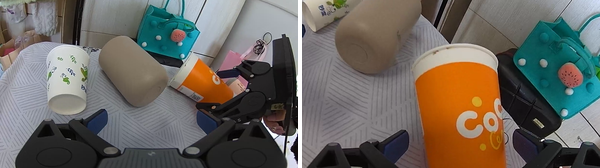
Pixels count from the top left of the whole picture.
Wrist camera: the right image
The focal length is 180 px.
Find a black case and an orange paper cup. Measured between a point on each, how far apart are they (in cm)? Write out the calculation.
Black case: pixel (525, 96), depth ≈ 57.9 cm
Orange paper cup: pixel (461, 113), depth ≈ 13.0 cm
Difference in the image plane ≈ 22.3 cm
Depth difference = 57.9 − 13.0 = 44.9 cm
Total distance = √(difference in the image plane² + depth difference²) = √(22.3² + 44.9²) = 50.1 cm
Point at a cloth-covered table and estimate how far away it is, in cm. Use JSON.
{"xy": [337, 106], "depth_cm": 15.3}
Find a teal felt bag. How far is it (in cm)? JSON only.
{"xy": [556, 75], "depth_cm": 49.4}
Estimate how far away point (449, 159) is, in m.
0.122
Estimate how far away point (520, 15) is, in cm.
65.8
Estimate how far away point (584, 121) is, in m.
0.678
